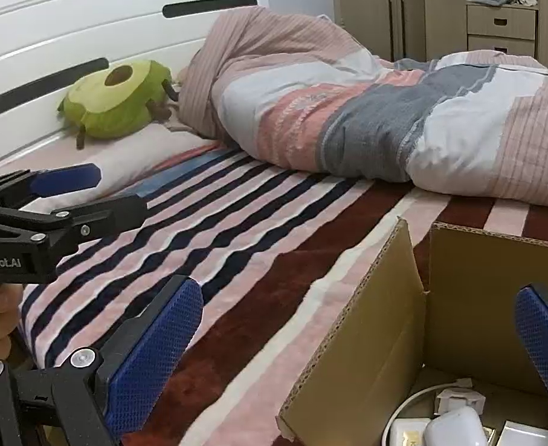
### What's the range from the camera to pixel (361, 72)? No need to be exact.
About 40 inches

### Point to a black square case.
No black square case in view, so I can't say.

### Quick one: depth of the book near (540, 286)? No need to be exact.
I don't see the book anywhere in the frame.

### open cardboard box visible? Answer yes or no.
Yes

